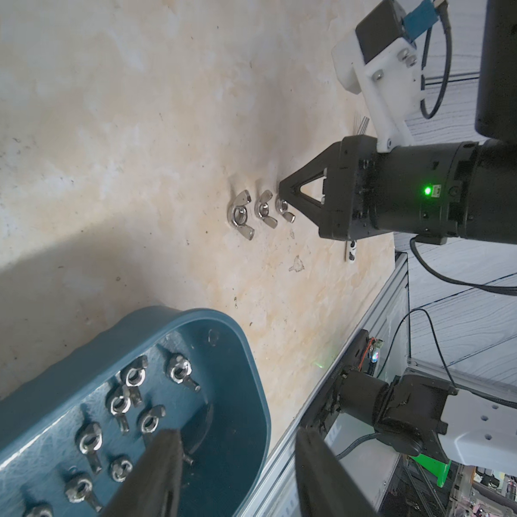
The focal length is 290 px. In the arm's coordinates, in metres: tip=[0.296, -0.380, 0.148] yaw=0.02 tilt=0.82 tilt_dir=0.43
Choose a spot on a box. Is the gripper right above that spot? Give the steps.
Box: pixel (236, 341)
Spot straight below the gripper: (131, 361)
Gap right in the image ≈ 0.069 m
Gap up in the image ≈ -0.009 m, ignoring height (the point only appears above the landing spot because of the viewpoint)
Image right, in the arm's axes = (cos(yaw), sin(yaw)) = (cos(0.02), sin(0.02)) = (1.000, 0.020)
Image up, in the arm's axes = (-sin(yaw), cos(yaw)) = (-0.020, 1.000)
Move = gap right · image right + gap up · image up = 0.069 · (1.000, 0.020) + (-0.009) · (-0.020, 1.000) = (0.069, -0.008) m
Target = tip + move = (0.296, -0.380) + (0.069, -0.008) = (0.365, -0.388) m
Distance to move = √(0.069² + (-0.008)²) = 0.069 m
Lined up (within 0.02 m)? 0.069 ≥ 0.02, so no
